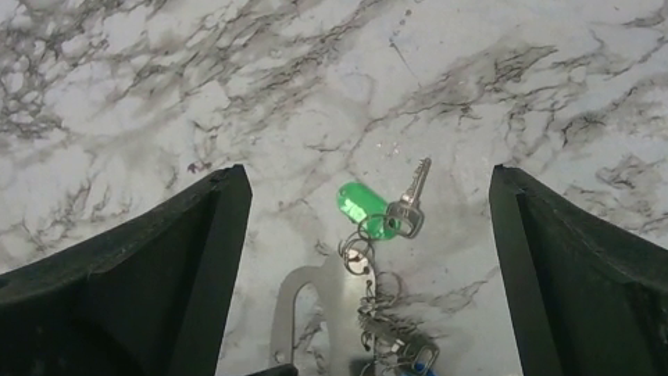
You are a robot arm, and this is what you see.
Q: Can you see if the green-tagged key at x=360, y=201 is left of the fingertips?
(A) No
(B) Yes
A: B
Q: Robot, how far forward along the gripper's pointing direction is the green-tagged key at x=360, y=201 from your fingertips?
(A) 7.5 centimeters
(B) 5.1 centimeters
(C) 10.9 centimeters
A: C
